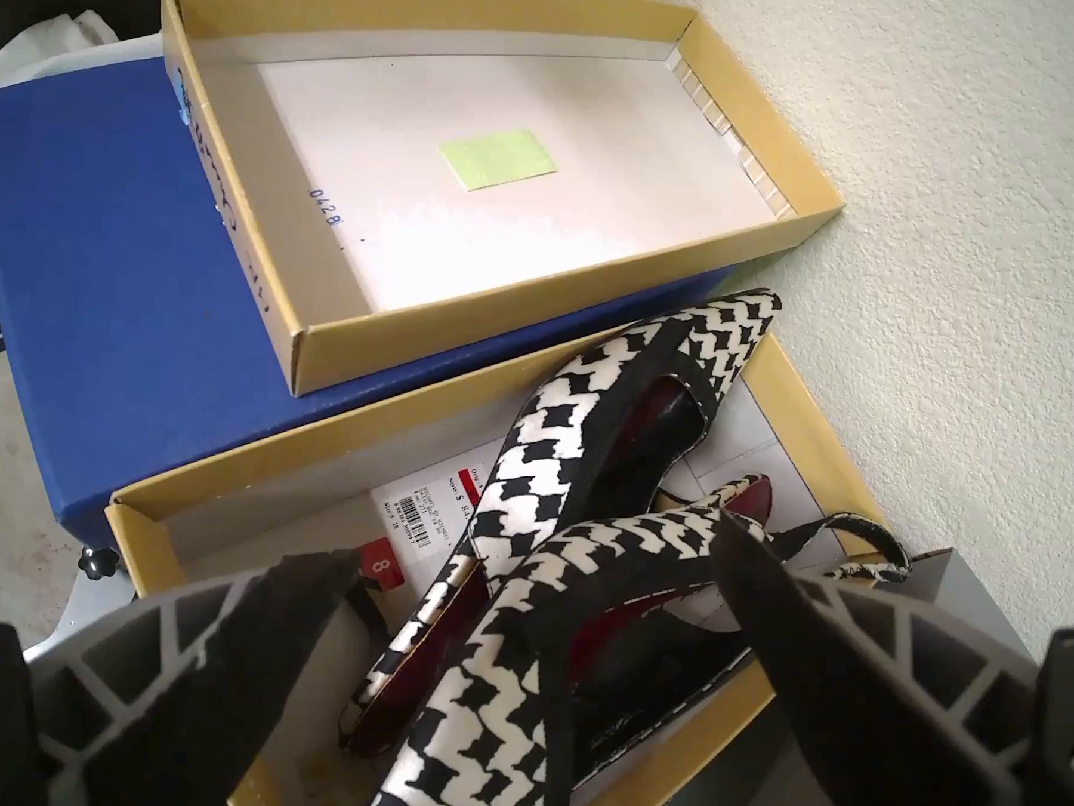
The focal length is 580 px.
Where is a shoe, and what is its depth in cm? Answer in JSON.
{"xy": [601, 432], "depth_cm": 21.0}
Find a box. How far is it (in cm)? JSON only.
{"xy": [326, 91], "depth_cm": 22.1}
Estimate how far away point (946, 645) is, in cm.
7.1
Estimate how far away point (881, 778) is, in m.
0.064
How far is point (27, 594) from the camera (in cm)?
79.5
